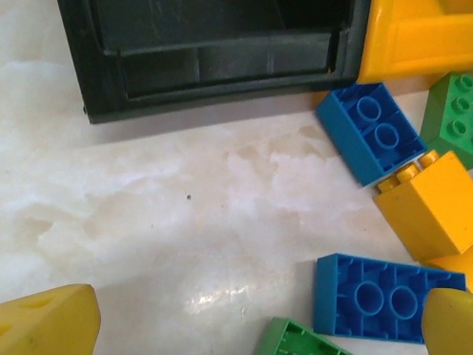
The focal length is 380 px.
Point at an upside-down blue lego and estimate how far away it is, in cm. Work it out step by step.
Location: (373, 295)
Edges: (383, 340), (393, 262)
Span in pixels = sqrt((393 - 383)^2 + (340 - 262)^2) = 79 px
Actual span: about 3.2 cm
Distance from the camera = focal length * actual span / span in pixels = 380 * 3.2 / 79 = 15.4 cm
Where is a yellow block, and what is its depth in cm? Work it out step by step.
Location: (441, 204)
Edges: (414, 177), (465, 250)
Span in pixels = sqrt((465 - 414)^2 + (250 - 177)^2) = 89 px
Actual span: about 3.8 cm
Distance from the camera = focal length * actual span / span in pixels = 380 * 3.8 / 89 = 16.2 cm
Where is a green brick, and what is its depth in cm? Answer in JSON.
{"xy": [462, 116], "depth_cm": 20.4}
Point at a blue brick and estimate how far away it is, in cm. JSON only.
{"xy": [370, 127], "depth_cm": 19.0}
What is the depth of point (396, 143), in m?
0.18
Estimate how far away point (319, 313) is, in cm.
15.6
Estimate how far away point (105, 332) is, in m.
0.14
